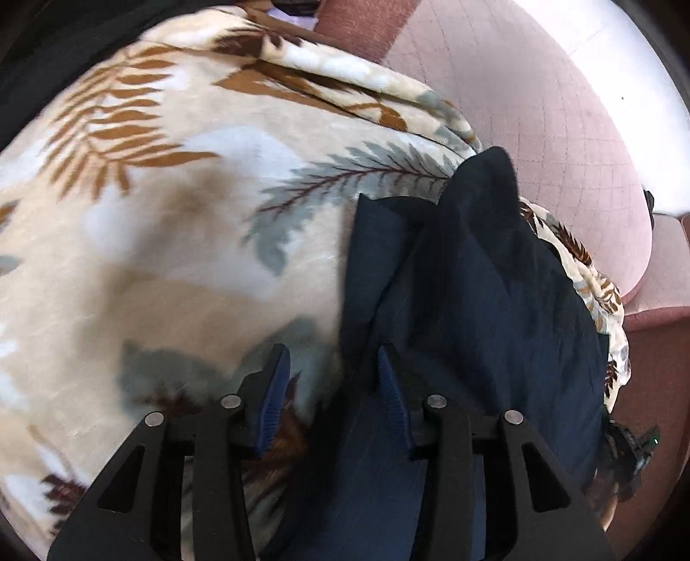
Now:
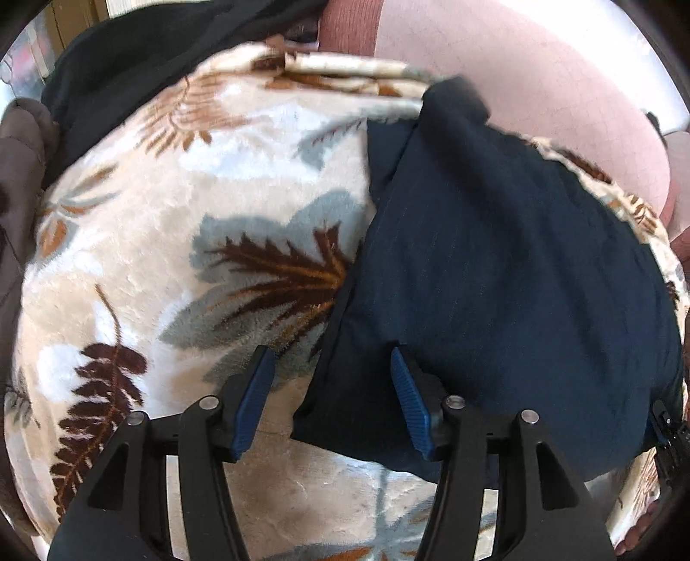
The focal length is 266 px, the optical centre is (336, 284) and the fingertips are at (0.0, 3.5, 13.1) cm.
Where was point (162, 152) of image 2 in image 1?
[68, 192]
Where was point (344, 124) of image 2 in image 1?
[323, 179]
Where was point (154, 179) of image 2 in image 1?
[57, 254]
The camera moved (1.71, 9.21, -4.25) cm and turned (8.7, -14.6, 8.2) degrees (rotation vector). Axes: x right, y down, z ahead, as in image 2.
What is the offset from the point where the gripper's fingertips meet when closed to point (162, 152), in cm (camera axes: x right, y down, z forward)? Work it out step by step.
Match in image 1: (68, 192)
Lens distortion: too large to triangulate
Depth by eye ≈ 15.6 cm
Right of the camera ≈ -13.6 cm
Down from the camera ≈ -10.4 cm
From the fingertips = (right, down, depth) − fingertips = (-13.6, -10.4, 15.6) − (0.0, 3.5, 13.1) = (-13.6, -13.9, 2.5) cm
Between the fingers? no
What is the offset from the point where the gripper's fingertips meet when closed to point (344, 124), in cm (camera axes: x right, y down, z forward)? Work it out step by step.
Match in image 1: (323, 179)
Lens distortion: too large to triangulate
Depth by eye ≈ 18.2 cm
Right of the camera ≈ 0.6 cm
Down from the camera ≈ -12.6 cm
From the fingertips = (right, down, depth) − fingertips = (0.6, -12.6, 18.2) − (0.0, 3.5, 13.1) = (0.6, -16.1, 5.1) cm
Between the fingers? no
